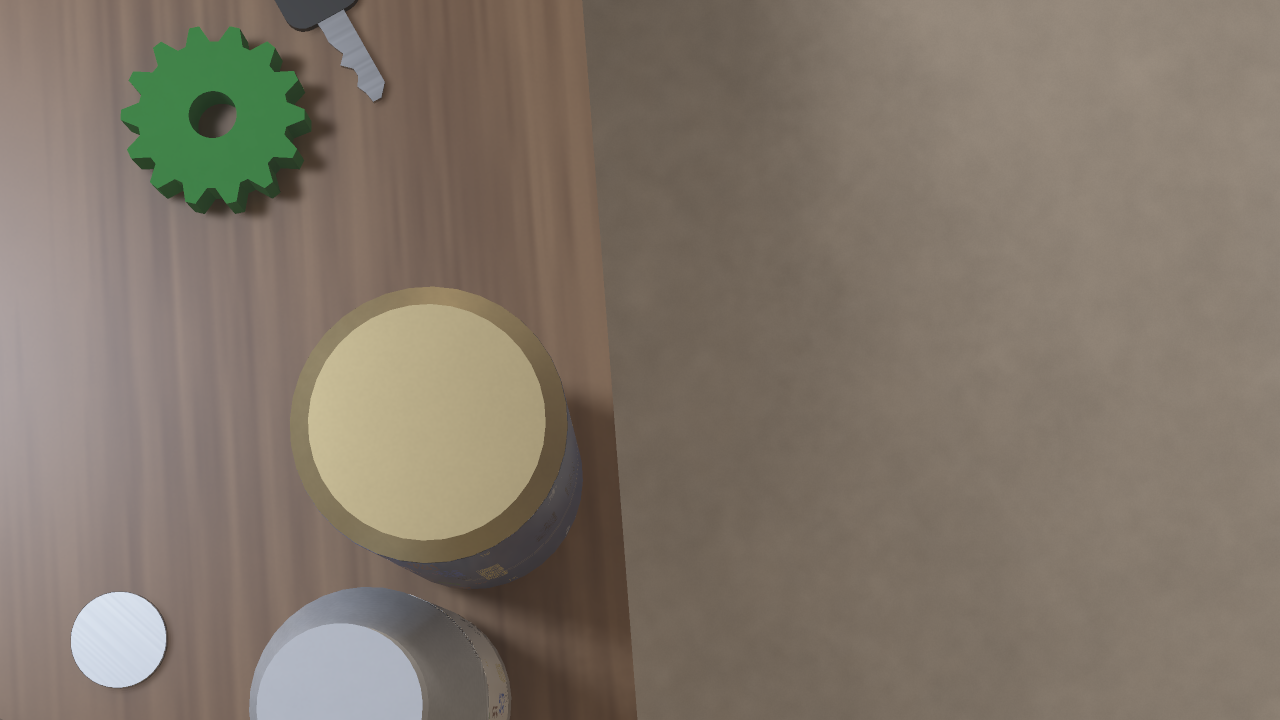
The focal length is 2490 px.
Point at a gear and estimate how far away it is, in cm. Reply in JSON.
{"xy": [203, 88], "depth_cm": 60.3}
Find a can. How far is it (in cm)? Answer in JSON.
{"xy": [438, 437], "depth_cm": 47.0}
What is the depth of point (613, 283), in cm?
142.8
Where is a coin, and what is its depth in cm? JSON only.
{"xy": [119, 639], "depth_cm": 59.6}
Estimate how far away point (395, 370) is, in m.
0.472
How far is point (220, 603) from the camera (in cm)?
59.9
